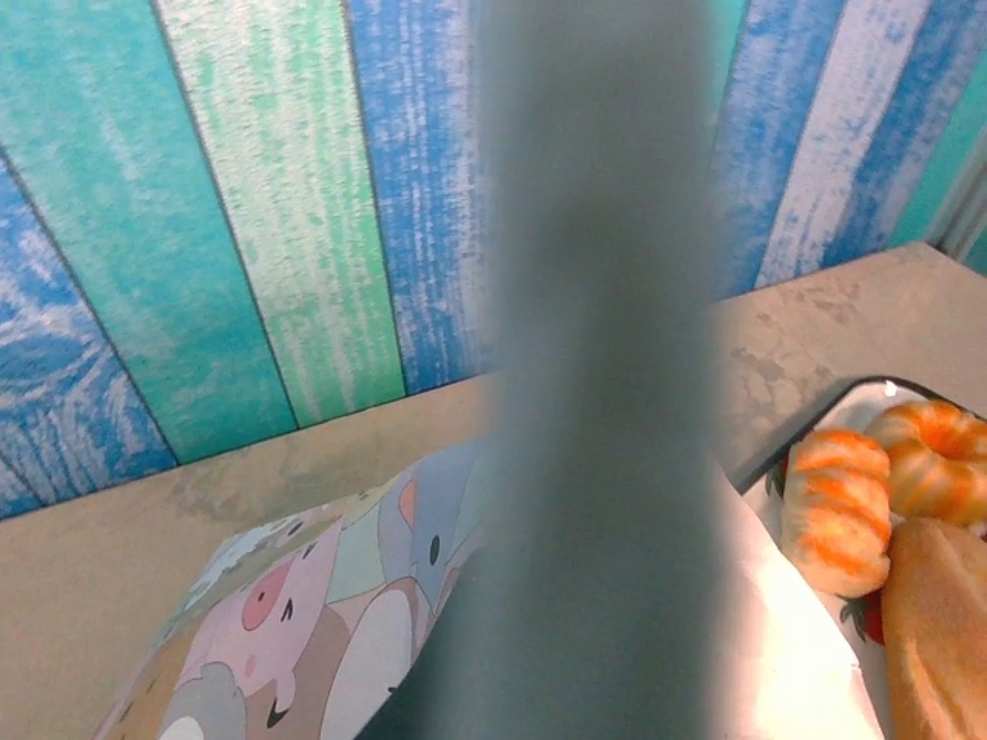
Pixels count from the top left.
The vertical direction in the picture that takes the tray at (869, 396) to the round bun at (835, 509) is down.
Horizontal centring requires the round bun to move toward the left.
